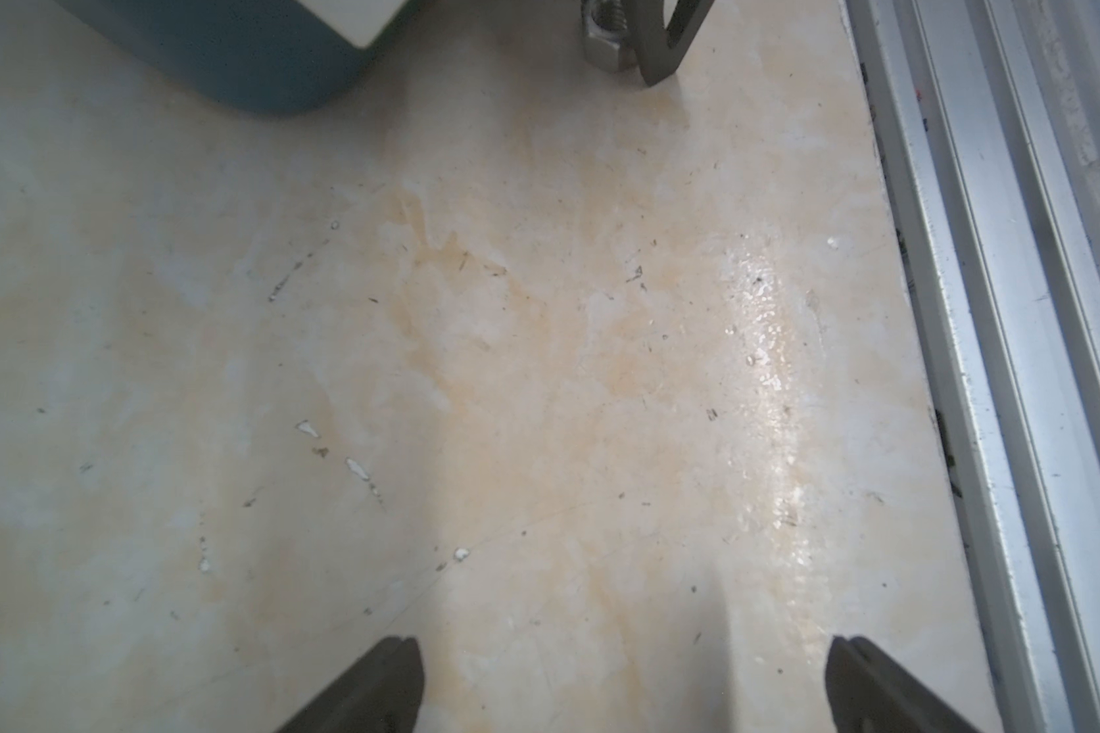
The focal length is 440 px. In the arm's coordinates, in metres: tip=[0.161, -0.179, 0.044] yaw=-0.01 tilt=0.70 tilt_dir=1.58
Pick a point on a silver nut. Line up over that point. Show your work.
Silver nut: at (606, 35)
Spot straight below the gripper: (612, 612)
Error right in the image ~ -0.002 m
Error up in the image ~ 0.187 m
Image right, in the arm's axes = (cos(yaw), sin(yaw)) = (cos(-0.01), sin(-0.01)) = (1.000, -0.010)
Image up, in the arm's axes = (-sin(yaw), cos(yaw)) = (0.010, 1.000)
Move = error right * image right + error up * image up = -0.002 * (1.000, -0.010) + 0.187 * (0.010, 1.000) = (0.000, 0.187) m
Target = tip + move = (0.161, -0.179) + (0.000, 0.187) = (0.161, 0.008) m
Length of the move = sqrt(0.000**2 + 0.187**2) = 0.187 m
Already lined up (within 0.02 m)? 0.187 >= 0.02, so no
